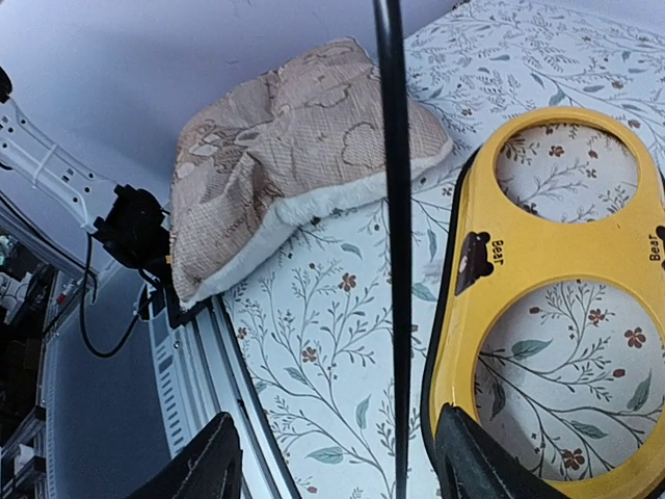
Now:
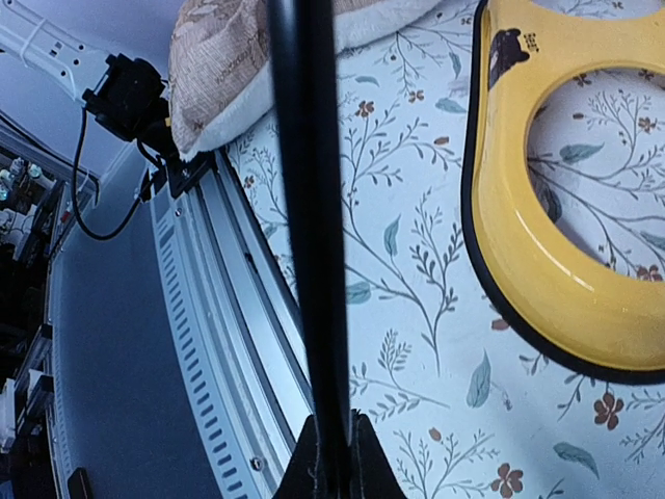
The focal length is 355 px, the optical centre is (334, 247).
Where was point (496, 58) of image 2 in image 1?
[464, 264]
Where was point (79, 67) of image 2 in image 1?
[90, 194]
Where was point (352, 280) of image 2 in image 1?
[328, 444]
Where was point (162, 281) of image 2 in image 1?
[161, 406]
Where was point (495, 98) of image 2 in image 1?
[457, 310]
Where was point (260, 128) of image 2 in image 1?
[253, 278]
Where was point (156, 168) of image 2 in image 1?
[154, 289]
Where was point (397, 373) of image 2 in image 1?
out of view
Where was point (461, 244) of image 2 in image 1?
[418, 427]
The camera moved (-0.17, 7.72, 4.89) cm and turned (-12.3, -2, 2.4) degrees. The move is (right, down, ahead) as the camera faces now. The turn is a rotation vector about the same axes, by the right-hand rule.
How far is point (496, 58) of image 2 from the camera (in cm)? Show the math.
Match in image 1: (464, 264)
Lens distortion: too large to triangulate
Estimated depth ≈ 19.1 cm
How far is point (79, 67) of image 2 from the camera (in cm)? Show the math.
Match in image 1: (90, 194)
Lens distortion: too large to triangulate
Estimated depth ≈ 27.7 cm
